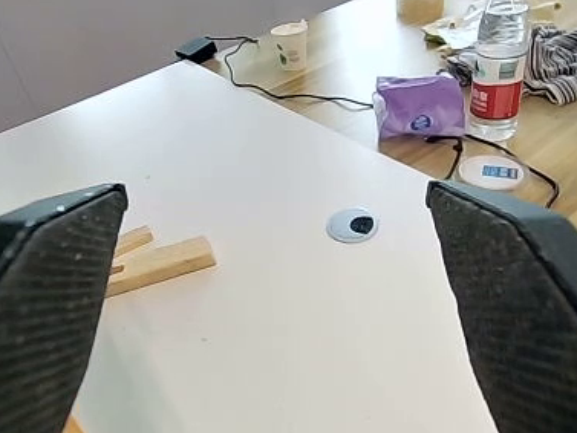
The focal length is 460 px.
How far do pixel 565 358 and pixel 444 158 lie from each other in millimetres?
606

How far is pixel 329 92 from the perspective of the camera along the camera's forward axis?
85.6 cm

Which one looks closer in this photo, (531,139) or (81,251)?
(81,251)

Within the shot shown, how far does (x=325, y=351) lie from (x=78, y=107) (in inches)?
31.46

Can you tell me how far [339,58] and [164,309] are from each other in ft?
2.29

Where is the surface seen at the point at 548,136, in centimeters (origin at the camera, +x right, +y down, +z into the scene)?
(35.4, -11.0, 64.1)

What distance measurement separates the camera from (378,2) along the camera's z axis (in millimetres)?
1244

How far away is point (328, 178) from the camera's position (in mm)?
621

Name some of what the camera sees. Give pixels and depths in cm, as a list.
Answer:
- loose wooden bar (161, 256): 53.1 cm

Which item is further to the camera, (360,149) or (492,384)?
(360,149)

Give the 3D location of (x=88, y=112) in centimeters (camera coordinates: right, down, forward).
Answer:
(-41.3, -21.5, 92.8)

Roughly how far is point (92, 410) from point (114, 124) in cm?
59.0

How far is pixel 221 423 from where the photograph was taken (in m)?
0.39

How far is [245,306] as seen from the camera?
477mm

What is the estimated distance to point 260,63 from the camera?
1.02 m

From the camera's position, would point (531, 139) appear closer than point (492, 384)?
No

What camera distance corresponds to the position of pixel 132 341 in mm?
464

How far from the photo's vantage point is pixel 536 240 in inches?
2.74
